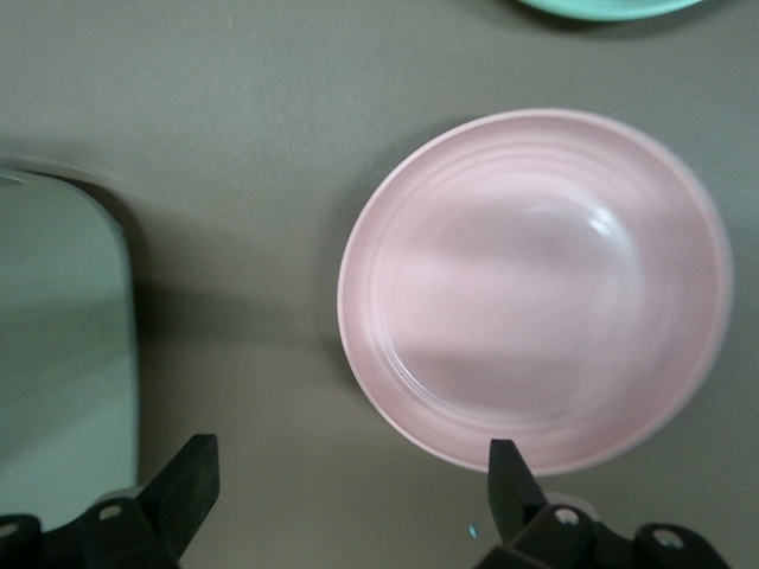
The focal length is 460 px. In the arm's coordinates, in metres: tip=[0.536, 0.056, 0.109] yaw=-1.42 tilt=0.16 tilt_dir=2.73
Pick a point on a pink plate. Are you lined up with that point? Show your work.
Pink plate: at (536, 289)
Spot straight below the gripper: (381, 353)
Offset right in the picture ≈ 0.088 m
Offset up in the picture ≈ 0.038 m
Picture right, in the arm's axes = (cos(yaw), sin(yaw)) = (cos(-1.42), sin(-1.42)) = (0.150, -0.989)
Picture up, in the arm's axes = (-sin(yaw), cos(yaw)) = (0.989, 0.150)
Move = offset right · picture right + offset up · picture up = 0.088 · (0.150, -0.989) + 0.038 · (0.989, 0.150) = (0.051, -0.081) m
Target = tip + move = (0.536, 0.056) + (0.051, -0.081) = (0.587, -0.025) m
Distance to move = √(0.051² + (-0.081)²) = 0.096 m
Lined up (within 0.02 m)? 0.096 ≥ 0.02, so no
